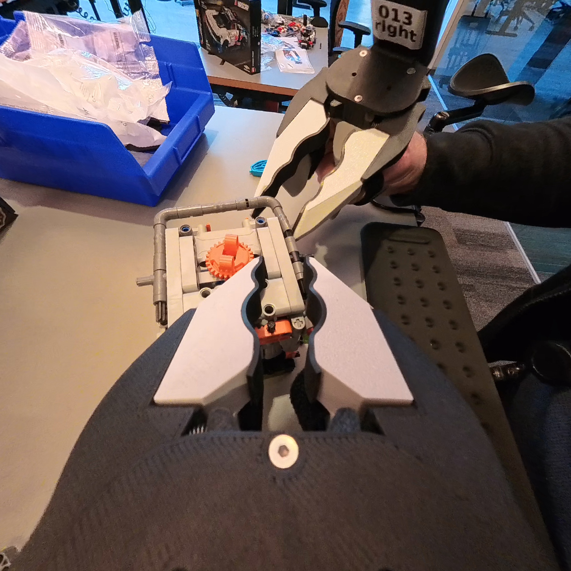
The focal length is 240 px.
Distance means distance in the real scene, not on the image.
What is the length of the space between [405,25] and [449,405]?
226 mm

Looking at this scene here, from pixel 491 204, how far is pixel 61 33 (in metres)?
0.56

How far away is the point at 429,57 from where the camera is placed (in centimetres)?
18.0

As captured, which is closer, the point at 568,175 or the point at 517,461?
the point at 517,461

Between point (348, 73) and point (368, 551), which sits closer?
point (368, 551)

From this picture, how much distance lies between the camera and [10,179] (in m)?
0.30

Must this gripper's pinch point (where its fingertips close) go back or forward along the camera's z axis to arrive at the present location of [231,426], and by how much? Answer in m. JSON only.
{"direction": "back", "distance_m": 0.095}

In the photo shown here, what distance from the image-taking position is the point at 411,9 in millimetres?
146

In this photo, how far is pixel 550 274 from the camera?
1.60 m

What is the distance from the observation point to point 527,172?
0.846 ft

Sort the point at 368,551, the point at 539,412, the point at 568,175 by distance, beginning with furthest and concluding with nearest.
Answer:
the point at 568,175 > the point at 539,412 > the point at 368,551

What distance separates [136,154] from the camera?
1.106 ft

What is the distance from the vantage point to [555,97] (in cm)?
276.4

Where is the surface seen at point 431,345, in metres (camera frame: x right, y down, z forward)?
(0.133, 0.054, 0.218)

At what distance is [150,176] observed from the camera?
25.5 cm

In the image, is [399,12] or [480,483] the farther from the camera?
[399,12]

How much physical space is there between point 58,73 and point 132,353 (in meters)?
0.29

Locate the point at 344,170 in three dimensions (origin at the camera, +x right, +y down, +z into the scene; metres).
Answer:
(0.043, -0.082, 0.172)

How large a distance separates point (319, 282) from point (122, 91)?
0.32 metres

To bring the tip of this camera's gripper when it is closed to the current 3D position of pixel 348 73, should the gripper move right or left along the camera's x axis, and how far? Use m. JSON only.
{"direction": "right", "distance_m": 0.048}

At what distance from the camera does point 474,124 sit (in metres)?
0.26

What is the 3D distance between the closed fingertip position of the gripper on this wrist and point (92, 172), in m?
0.26

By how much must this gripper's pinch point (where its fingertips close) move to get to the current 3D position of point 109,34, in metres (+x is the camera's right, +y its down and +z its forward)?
(-0.223, -0.301, 0.151)

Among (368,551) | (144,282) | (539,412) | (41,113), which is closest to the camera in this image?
(368,551)

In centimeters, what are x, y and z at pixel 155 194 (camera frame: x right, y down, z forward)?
(-14.5, -10.2, 26.9)

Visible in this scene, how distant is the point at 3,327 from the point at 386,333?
316 millimetres

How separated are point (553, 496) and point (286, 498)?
0.760ft
